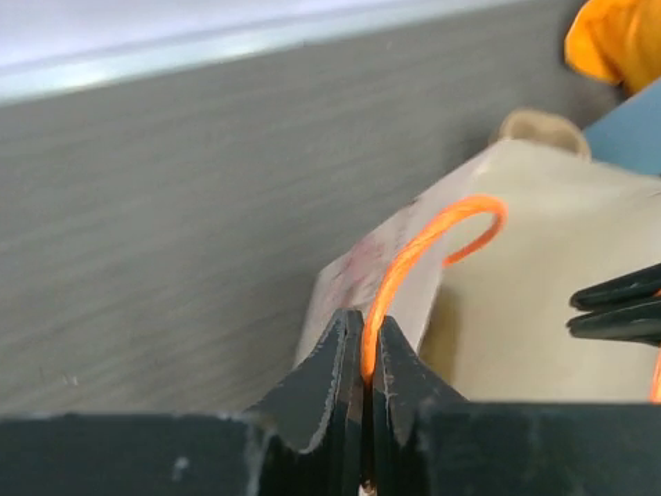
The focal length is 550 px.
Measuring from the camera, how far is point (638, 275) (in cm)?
19.4

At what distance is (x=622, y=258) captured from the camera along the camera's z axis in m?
0.25

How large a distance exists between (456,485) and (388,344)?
3.25 inches

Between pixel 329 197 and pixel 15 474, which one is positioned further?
pixel 329 197

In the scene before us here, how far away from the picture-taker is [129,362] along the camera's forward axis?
41.8cm

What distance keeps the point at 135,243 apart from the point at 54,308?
0.243 feet

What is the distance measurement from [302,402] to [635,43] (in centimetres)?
71.4

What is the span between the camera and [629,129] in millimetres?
538

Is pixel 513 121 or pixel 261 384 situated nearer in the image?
pixel 261 384

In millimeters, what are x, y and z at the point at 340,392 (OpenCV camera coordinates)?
(2, 24, 88)

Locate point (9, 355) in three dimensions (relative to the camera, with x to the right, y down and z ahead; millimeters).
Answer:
(-225, 76, 398)

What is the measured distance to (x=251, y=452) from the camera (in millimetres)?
33

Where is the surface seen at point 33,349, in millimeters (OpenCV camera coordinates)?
(-211, 73, 404)

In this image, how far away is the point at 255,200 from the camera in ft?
1.59

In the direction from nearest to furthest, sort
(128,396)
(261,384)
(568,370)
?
(568,370) → (128,396) → (261,384)

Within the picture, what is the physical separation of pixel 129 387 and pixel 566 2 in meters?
0.68

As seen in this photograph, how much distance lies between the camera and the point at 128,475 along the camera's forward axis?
1.27 inches

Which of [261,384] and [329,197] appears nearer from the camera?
[261,384]

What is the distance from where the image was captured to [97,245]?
437 millimetres

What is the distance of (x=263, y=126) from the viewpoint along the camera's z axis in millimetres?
509

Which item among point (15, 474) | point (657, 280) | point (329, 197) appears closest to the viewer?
point (15, 474)

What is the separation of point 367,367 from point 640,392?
17.9cm

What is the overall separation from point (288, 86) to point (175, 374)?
284 mm
